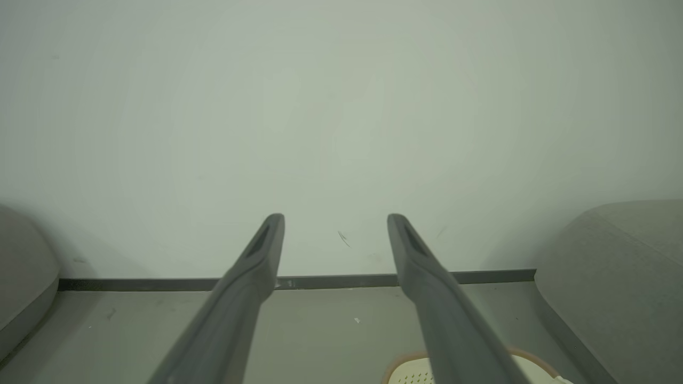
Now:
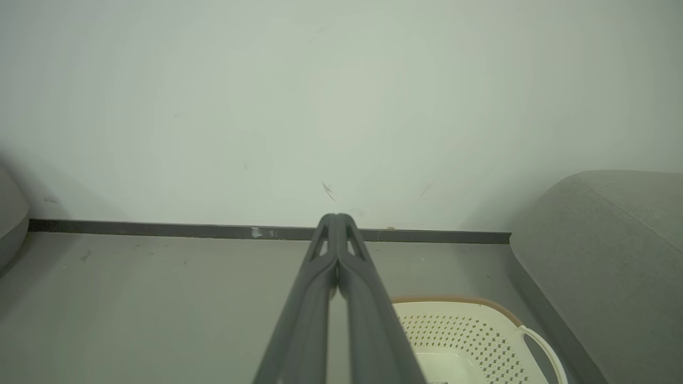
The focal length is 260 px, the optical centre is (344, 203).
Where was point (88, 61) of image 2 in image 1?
[120, 135]
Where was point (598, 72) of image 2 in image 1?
[600, 107]
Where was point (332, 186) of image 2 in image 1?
[347, 235]
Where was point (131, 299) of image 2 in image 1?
[153, 359]
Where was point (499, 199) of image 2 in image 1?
[518, 236]
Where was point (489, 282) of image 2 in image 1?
[519, 325]
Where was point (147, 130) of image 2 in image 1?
[171, 193]
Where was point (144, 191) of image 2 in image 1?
[168, 249]
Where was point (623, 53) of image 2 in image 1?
[622, 87]
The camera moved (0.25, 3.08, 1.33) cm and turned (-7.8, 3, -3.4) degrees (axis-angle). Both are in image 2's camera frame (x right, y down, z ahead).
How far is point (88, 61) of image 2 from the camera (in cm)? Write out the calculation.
Same point in image 1: (120, 135)
Lens distortion: too large to triangulate
Depth by eye ~ 44.4 cm
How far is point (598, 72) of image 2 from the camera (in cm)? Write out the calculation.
Same point in image 1: (600, 107)
Lens distortion: too large to triangulate
Depth by eye ~ 49.3 cm
